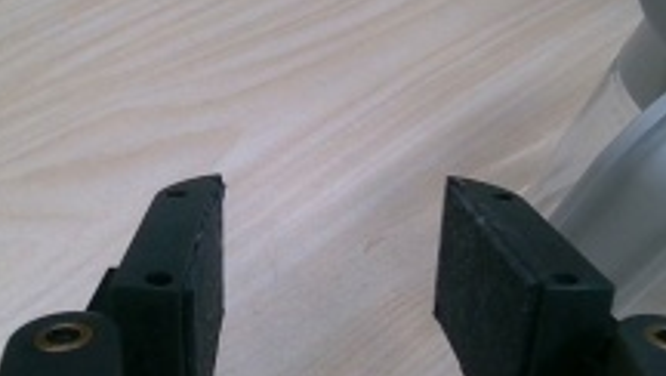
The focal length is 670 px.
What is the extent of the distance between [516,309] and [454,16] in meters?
0.21

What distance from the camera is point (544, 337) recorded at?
8.1 centimetres

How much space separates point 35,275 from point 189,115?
7.3cm

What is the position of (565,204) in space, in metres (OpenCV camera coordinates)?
(0.045, 0.004, 0.134)

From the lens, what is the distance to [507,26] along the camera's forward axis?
10.95 inches

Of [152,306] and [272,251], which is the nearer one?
[152,306]

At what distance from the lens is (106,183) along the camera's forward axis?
19.8cm

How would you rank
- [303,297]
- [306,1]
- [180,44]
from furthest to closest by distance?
[306,1]
[180,44]
[303,297]

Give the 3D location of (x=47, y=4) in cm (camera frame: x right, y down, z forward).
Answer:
(-10.4, -6.7, 24.2)

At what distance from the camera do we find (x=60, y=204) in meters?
0.19

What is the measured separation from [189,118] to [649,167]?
143 millimetres

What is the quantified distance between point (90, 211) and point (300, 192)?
0.06 meters

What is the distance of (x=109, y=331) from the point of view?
74 millimetres

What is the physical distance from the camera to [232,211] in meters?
0.20

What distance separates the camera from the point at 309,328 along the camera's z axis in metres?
0.18

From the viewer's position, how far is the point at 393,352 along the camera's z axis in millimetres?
180

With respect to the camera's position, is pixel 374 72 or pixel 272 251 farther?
pixel 374 72

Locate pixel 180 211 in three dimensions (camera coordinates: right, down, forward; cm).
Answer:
(-2.3, 0.4, 9.9)

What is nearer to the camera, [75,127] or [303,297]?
[303,297]

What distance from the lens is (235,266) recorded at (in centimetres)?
18.8

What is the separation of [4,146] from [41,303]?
0.06 m

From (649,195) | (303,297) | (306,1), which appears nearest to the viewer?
(649,195)

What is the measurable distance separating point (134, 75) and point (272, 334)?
0.349ft
